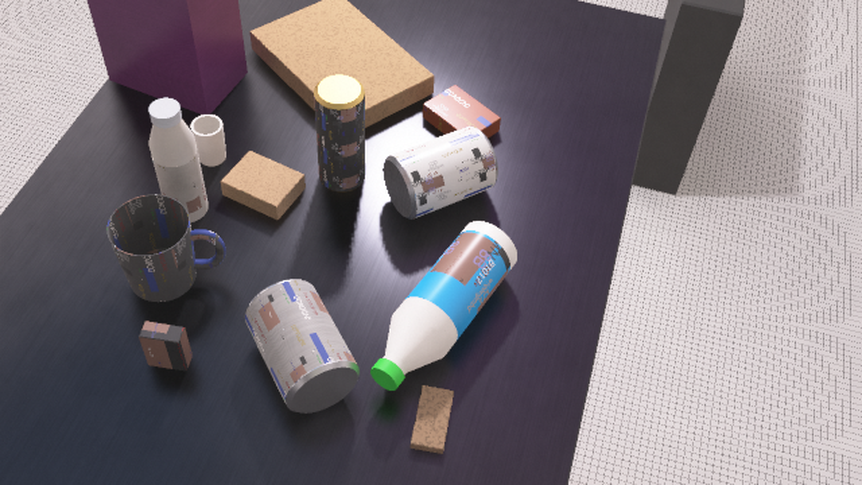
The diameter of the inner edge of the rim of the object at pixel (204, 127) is 3.0 centimeters.
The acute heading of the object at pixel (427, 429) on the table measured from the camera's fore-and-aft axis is 6 degrees.
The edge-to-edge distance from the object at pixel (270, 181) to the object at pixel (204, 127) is 2.9 centimeters.
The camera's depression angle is 51 degrees.
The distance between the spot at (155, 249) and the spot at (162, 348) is 15.1 centimeters.
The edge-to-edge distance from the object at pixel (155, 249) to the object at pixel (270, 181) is 8.7 centimeters.
